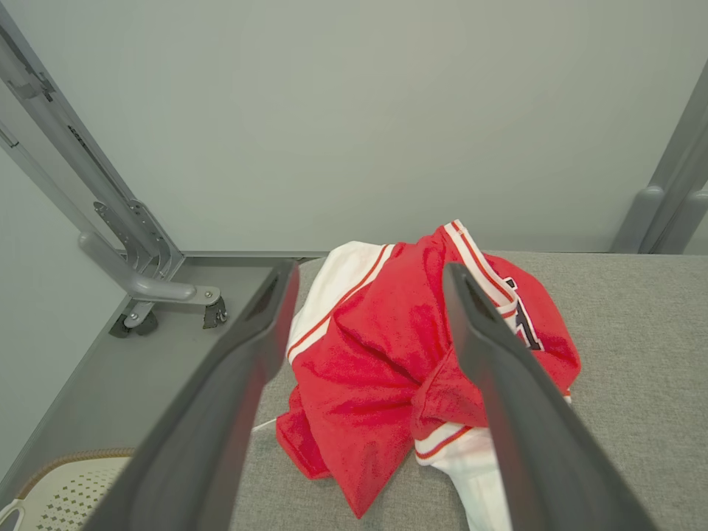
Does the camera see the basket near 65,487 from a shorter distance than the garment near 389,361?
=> no
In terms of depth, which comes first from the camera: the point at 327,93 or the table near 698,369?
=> The closer one is the table near 698,369.
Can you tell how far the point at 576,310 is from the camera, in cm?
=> The depth is 29.8 centimetres.
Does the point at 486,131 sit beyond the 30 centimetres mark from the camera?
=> yes
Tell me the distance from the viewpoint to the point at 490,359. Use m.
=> The depth is 0.073 metres.
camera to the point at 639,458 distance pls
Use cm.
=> Looks like 21.9 centimetres.
